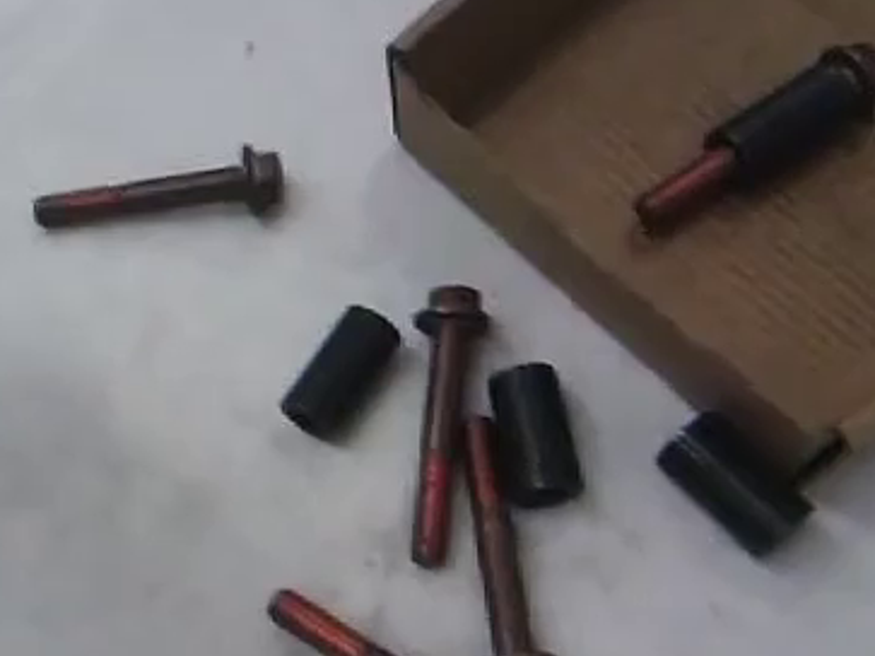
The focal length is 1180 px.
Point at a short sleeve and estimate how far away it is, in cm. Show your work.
Position in the image: (341, 367)
Endpoints: (304, 429), (384, 318)
Size in the image = sqrt((384 - 304)^2 + (429 - 318)^2) = 137 px
Actual size: about 3.6 cm
Depth = focal length * actual size / size in the image = 1180 * 3.6 / 137 = 31.0 cm
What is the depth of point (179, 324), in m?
0.333
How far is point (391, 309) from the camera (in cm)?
32.6
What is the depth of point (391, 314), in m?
0.325
